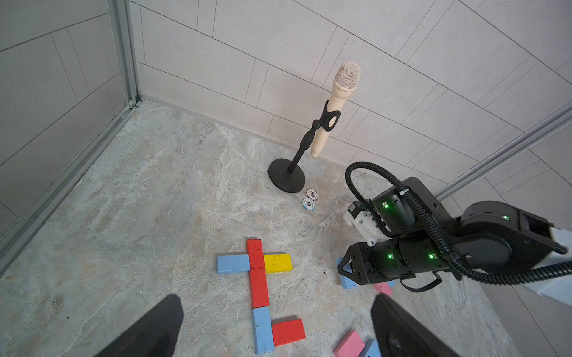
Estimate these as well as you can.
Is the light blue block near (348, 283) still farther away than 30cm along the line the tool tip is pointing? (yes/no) No
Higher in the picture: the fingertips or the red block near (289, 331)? In the picture, the fingertips appear higher than the red block near (289, 331).
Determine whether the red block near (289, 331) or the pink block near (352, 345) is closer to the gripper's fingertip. The red block is the closer one.
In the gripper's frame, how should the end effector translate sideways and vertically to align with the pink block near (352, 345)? The in-plane displacement from the gripper axis to the pink block near (352, 345) amounts to 13.9cm to the right and 32.5cm down.
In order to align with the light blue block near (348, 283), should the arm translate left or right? Hmm, right.
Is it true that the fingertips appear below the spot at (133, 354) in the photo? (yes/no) No.
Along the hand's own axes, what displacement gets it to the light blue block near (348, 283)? It's 15.6cm to the right, 28.8cm down and 23.9cm forward.
